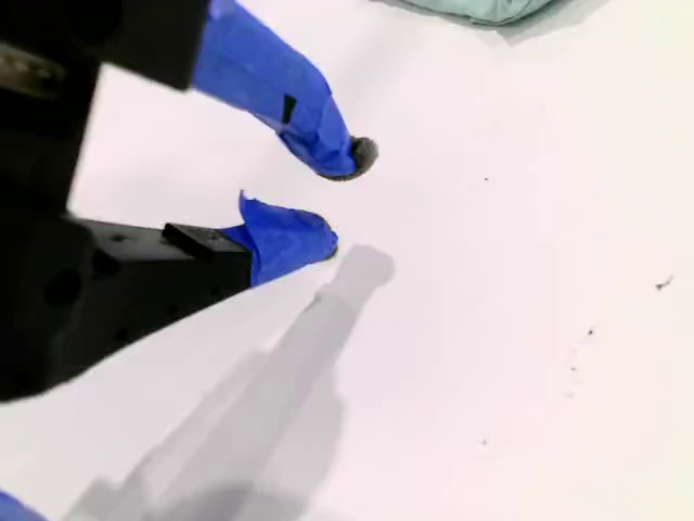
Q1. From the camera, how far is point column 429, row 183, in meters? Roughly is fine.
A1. I'd estimate 0.18 m.

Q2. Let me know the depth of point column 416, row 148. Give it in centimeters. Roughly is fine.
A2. I'd say 19 cm.

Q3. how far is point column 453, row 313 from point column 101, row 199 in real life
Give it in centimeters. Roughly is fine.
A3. About 18 cm, straight-line.

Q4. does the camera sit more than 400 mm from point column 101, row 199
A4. No

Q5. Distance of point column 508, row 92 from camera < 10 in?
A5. Yes

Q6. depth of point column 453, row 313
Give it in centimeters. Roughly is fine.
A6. 14 cm or so.

